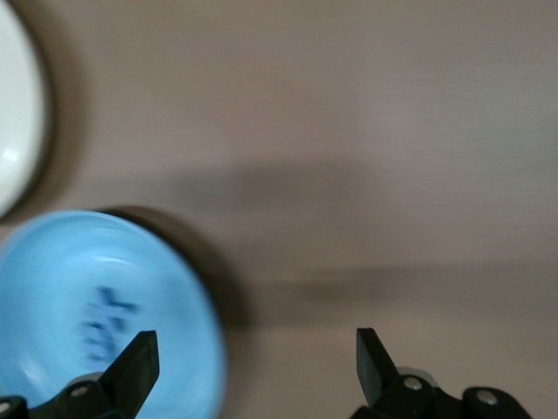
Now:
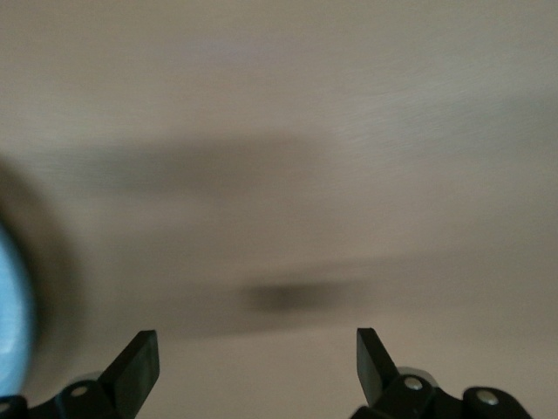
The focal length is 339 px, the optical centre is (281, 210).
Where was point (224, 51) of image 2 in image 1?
[392, 155]
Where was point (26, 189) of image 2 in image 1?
[213, 259]
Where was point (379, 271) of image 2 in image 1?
[532, 357]
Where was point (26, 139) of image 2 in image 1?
[218, 219]
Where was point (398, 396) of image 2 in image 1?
on the gripper
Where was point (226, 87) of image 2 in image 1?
[391, 185]
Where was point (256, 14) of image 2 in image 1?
[423, 125]
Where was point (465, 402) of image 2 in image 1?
on the gripper
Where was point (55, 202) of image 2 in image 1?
[234, 270]
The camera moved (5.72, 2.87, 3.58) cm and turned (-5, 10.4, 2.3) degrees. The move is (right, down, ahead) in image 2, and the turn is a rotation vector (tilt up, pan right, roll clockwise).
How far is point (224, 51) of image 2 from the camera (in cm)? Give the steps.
Match in image 1: (392, 155)
Lens distortion: small
Corrected for the turn = (392, 155) rotated by (5, -10.4, -2.3) degrees = (326, 124)
Parallax in x = 326 - 224 = 102 px
Pixels from centre = 326 - 281 = 45 px
Depth = (focal length * move right - pixels from centre * move ahead) / parallax = (339 * 5.72 - 45 * 3.58) / 102 = (1939.08 - 161.1) / 102 = 1777.98 / 102 = 17.4 cm
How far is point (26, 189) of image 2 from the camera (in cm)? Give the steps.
Match in image 1: (213, 259)
Lens distortion: small
Corrected for the turn = (213, 259) rotated by (5, -10.4, -2.3) degrees = (148, 235)
Parallax in x = 148 - 26 = 122 px
Pixels from centre = 148 - 281 = -133 px
Depth = (focal length * move right - pixels from centre * move ahead) / parallax = (339 * 5.72 - (-133) * 3.58) / 122 = (1939.08 - (-476.14)) / 122 = 2415.22 / 122 = 19.8 cm
